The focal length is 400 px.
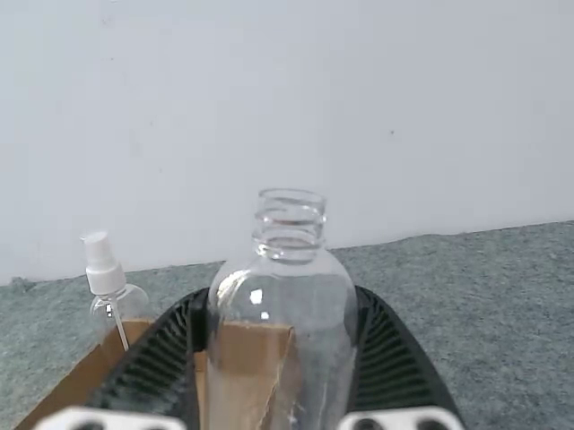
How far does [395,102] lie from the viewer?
494 millimetres

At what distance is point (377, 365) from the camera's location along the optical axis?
9.3 cm

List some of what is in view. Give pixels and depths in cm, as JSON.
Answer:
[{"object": "white wall", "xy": [287, 90], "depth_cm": 49.2}]

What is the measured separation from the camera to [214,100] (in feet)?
1.637

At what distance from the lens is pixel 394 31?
0.459 metres

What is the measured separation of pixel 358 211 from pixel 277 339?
18.56 inches

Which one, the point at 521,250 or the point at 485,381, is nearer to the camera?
the point at 485,381

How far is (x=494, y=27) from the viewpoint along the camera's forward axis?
0.452 metres

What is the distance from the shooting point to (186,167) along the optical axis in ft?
1.768

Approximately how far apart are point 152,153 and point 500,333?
45.8 cm

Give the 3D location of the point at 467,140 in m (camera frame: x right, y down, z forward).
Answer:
(0.218, -0.095, 0.512)

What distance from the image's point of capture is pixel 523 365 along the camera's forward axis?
373 mm

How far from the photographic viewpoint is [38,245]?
601 mm

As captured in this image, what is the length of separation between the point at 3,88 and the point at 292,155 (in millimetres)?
359

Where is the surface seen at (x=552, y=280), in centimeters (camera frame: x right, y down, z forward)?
(29.5, 7.5, 46.7)

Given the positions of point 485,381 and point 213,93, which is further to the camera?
point 213,93

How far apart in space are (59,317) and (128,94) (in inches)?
12.63
